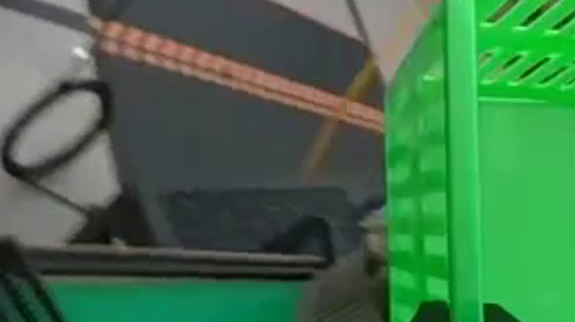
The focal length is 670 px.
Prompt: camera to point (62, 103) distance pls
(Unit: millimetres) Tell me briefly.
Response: From where the picture was taken, point (62, 103) is about 1709 mm away.

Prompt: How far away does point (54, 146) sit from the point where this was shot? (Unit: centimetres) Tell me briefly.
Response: The range from the camera to point (54, 146) is 162.5 cm.

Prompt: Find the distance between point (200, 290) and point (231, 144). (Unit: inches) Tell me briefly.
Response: The distance from point (200, 290) to point (231, 144) is 54.3 in.

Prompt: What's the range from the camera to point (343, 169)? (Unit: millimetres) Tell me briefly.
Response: Point (343, 169) has a depth from the camera of 2362 mm.

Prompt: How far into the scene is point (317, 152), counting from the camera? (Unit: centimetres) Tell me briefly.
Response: Point (317, 152) sits 231.0 cm from the camera.

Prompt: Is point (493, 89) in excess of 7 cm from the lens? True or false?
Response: True

